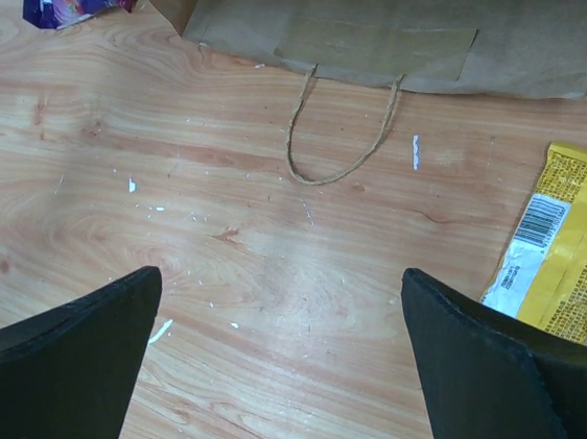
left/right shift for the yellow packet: 6 inches to the right
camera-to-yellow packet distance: 9 inches
